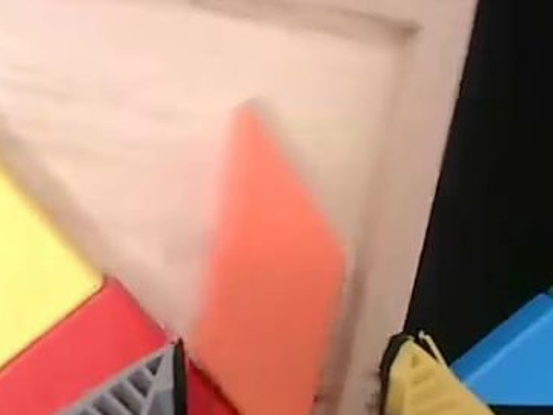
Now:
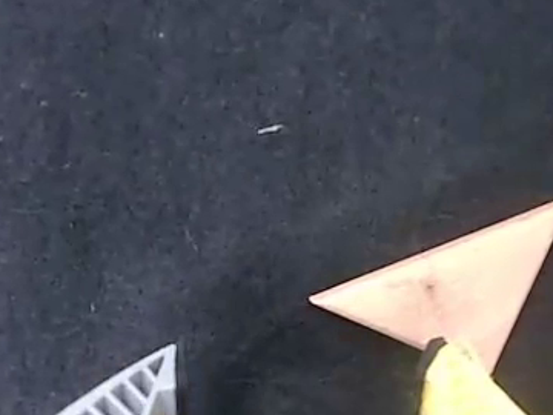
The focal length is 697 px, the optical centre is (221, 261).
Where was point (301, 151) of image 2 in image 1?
out of view
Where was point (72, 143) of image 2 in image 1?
out of view
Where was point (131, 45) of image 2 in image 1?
out of view
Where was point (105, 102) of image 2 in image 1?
out of view
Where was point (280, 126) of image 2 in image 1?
out of view
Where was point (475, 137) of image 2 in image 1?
out of view
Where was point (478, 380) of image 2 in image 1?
on the gripper
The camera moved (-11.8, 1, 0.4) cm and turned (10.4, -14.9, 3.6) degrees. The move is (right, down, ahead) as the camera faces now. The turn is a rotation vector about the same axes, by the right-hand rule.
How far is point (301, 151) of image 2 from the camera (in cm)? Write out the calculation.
In image 1: out of view, so can't triangulate
Depth by eye ≈ 13.0 cm
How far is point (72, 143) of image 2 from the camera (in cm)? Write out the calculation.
In image 1: out of view, so can't triangulate
Depth by eye ≈ 13.1 cm
